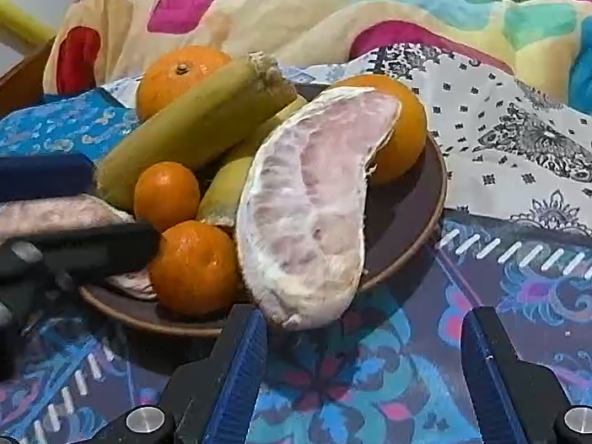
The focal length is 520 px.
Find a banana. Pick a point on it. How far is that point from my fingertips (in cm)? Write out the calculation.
Where the fingertips would meet: at (363, 339), depth ≈ 12.9 cm
Banana: at (217, 113), depth ≈ 22.8 cm
Forward = object depth - fingertip depth = 22.8 - 12.9 = 9.9 cm
Right of the fingertips ≈ -6.5 cm
Down from the fingertips ≈ -7.3 cm
Total distance = √(forward² + right² + down²) = √(9.9² + (-6.5)² + (-7.3)²) = 13.9 cm
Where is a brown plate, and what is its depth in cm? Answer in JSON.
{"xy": [405, 208], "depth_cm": 24.1}
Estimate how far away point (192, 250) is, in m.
0.191
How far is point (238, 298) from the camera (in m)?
0.197
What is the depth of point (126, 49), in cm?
62.6
